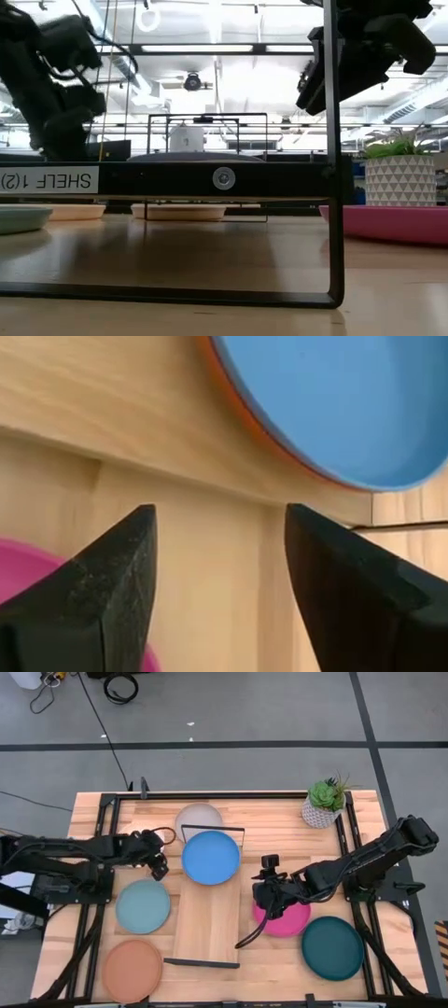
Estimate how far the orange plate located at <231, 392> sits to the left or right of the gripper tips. 0.011 m right.
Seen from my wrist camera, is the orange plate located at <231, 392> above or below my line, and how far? 0.007 m up.
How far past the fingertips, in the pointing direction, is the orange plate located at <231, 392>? About 0.107 m.
